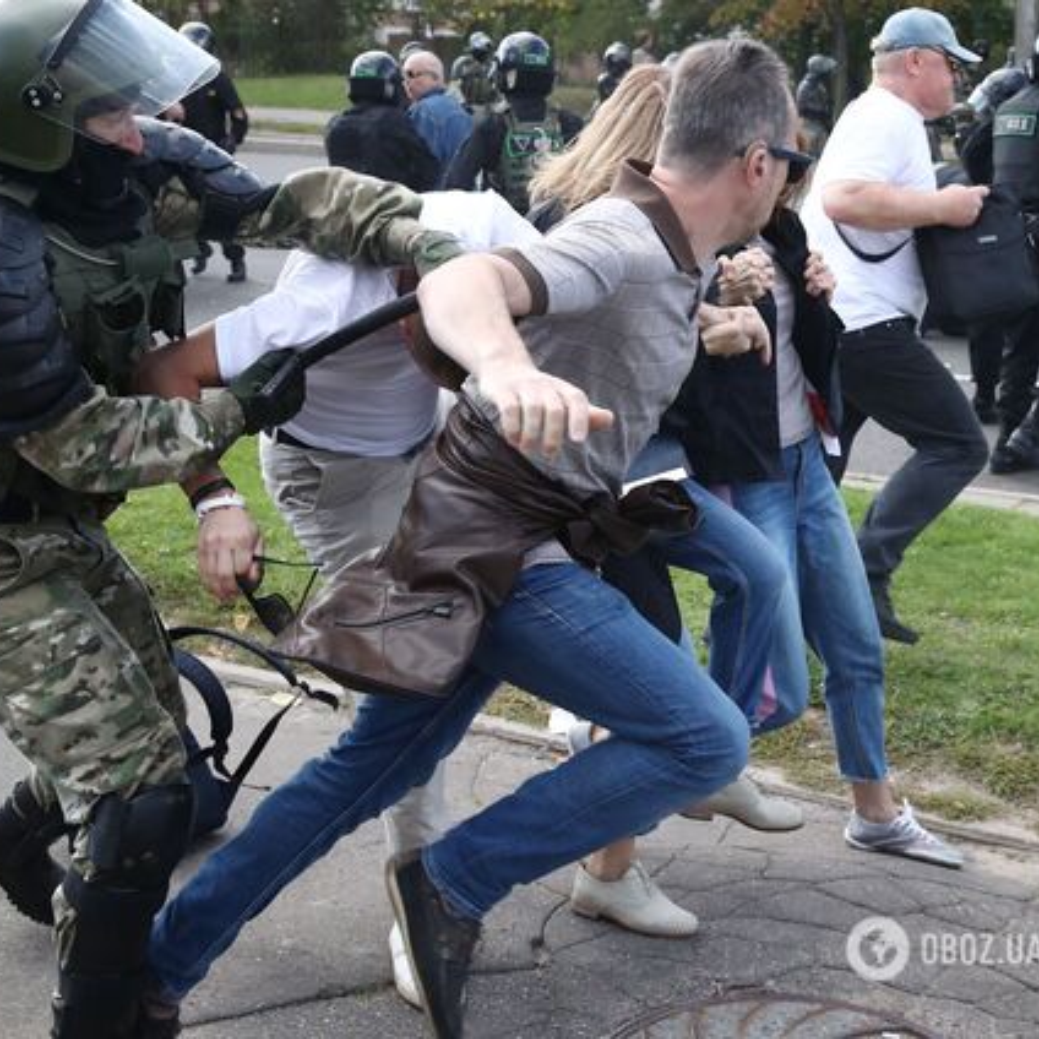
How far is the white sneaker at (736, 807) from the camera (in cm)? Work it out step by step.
Edge pixels: (688, 807), (802, 827)
True span parallel to the image plane ≈ 25.1 cm
Span in pixels = √((802 - 688)² + (827 - 807)²) = 116 px
Focal length ≈ 2060 px
Depth = focal length × true span / span in pixels = 2060 × 25.1 / 116 = 445.7 cm
